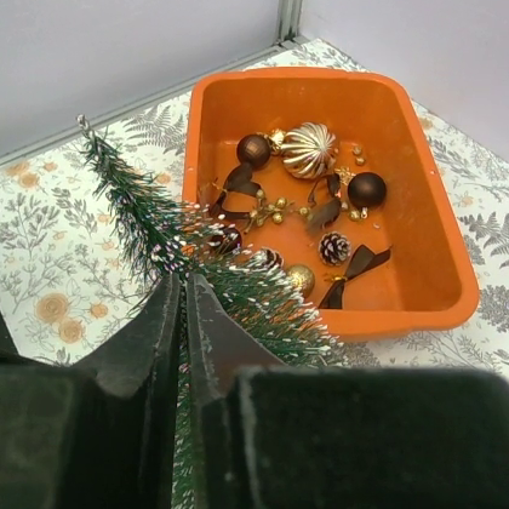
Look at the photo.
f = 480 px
- To stop the dark ball located at (252, 149) from being pushed sideways into the pine cone located at (333, 245), which side of the dark ball located at (252, 149) should a stopper go on, left or right, as the camera sees it?
= right
- Moving the pine cone located at (333, 245) which way, left or right, would make it more off-centre in the picture?
= right
- A graduated filter darkens the photo progressively toward its top edge. Which of the dark ball located at (252, 149) or the gold ball located at (298, 273) gets darkened more?
= the dark ball
